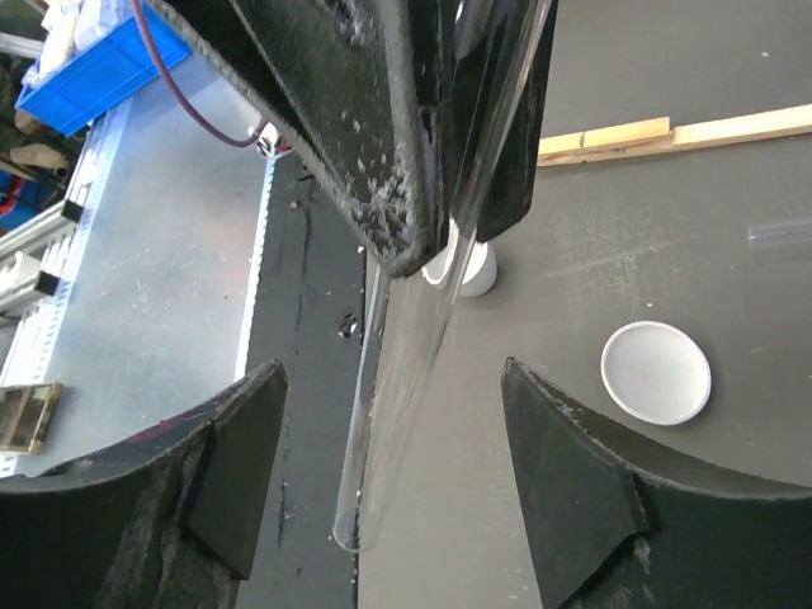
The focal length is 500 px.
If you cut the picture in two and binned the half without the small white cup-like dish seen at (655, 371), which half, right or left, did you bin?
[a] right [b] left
[b]
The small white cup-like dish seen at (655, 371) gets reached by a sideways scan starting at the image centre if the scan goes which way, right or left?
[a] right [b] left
[a]
